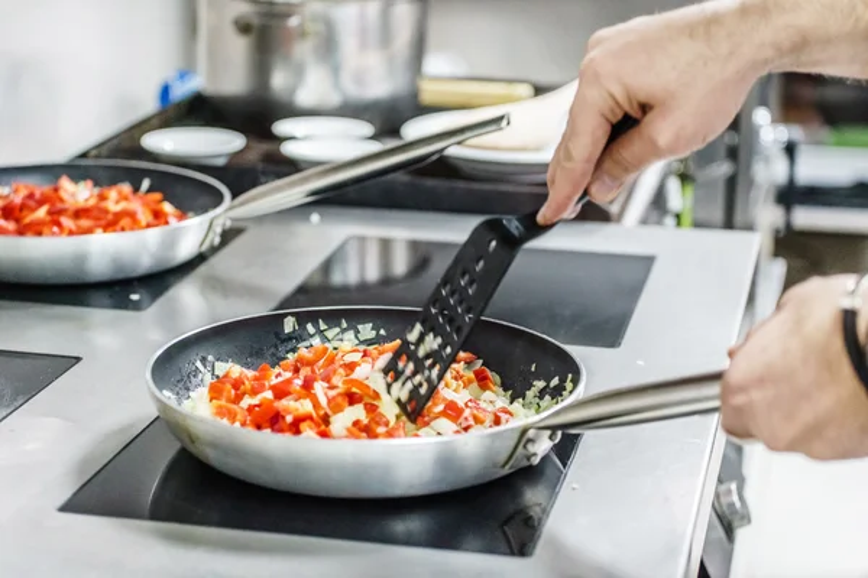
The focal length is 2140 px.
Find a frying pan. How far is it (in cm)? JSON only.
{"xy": [398, 454], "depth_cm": 134.6}
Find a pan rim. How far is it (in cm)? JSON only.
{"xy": [345, 440], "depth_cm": 134.0}
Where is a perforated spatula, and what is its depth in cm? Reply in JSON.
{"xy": [462, 302], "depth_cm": 144.6}
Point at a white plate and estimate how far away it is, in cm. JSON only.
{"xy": [482, 156], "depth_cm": 206.2}
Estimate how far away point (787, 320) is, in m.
1.25
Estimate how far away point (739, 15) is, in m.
1.57
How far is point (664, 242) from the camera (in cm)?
199.3
